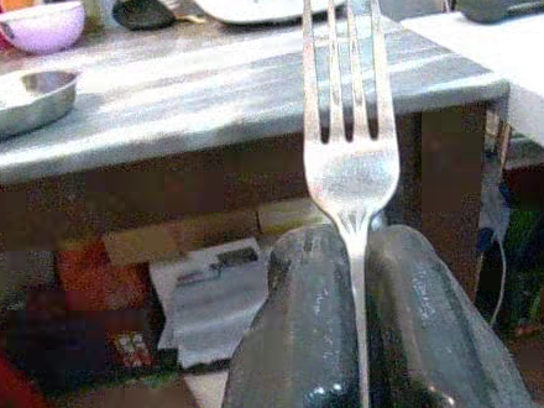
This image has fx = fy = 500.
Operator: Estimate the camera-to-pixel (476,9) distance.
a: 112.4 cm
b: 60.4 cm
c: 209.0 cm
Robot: b
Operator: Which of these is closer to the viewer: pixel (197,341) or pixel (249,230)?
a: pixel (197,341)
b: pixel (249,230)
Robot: a
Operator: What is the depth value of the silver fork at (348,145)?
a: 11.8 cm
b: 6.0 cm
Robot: a
